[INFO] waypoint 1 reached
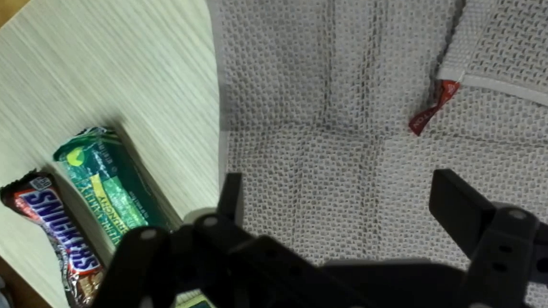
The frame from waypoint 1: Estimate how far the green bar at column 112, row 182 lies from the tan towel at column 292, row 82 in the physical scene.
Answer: roughly 145 mm
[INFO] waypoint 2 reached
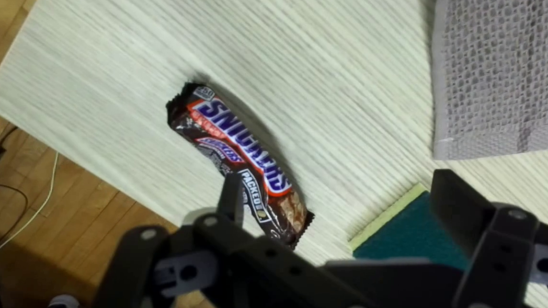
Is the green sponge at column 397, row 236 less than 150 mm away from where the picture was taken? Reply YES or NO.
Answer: NO
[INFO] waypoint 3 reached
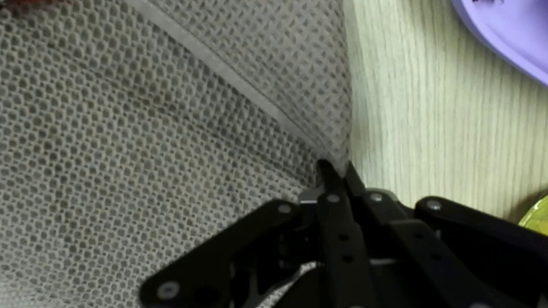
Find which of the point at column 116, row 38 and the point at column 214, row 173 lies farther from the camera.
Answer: the point at column 214, row 173
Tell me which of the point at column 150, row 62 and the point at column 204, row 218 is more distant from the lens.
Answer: the point at column 204, row 218
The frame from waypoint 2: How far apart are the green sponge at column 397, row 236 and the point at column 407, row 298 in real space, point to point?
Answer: roughly 173 mm
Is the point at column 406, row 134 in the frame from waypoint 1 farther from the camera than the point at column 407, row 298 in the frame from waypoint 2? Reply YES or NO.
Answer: YES
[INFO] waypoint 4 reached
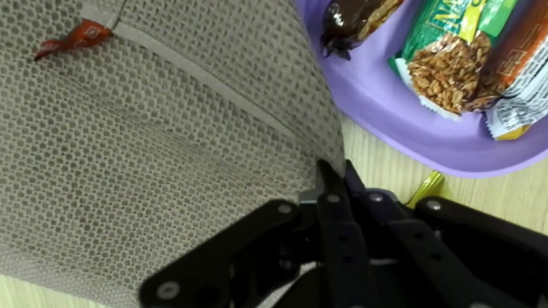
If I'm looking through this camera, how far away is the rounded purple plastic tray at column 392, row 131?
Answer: roughly 205 mm
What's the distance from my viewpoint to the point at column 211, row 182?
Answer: roughly 198 mm
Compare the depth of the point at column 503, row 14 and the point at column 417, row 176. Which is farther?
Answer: the point at column 417, row 176
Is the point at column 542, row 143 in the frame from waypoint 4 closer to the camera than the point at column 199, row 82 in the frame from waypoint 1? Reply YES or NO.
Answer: YES
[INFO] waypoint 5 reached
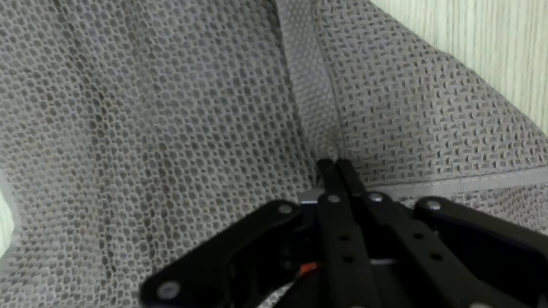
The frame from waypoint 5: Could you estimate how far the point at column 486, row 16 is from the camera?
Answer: roughly 187 mm
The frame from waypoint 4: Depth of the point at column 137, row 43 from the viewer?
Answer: roughly 181 mm
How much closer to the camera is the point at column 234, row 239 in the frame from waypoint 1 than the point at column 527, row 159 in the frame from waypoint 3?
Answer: 86 mm
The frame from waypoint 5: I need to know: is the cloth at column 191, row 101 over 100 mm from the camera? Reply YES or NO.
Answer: YES
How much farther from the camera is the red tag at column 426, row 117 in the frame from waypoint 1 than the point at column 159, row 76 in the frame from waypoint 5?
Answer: 49 mm
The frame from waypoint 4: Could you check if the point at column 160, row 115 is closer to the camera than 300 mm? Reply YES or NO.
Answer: YES
